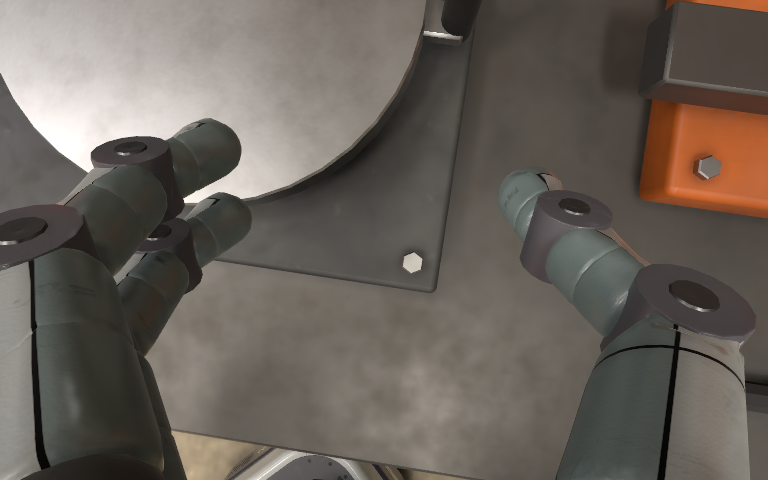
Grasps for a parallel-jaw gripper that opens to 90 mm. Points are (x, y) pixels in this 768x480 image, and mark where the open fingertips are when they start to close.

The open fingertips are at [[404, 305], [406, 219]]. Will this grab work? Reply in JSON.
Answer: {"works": true}

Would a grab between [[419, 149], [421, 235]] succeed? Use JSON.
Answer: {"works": false, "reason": "misses"}

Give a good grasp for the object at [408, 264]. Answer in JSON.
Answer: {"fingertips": [[392, 280], [431, 245]]}

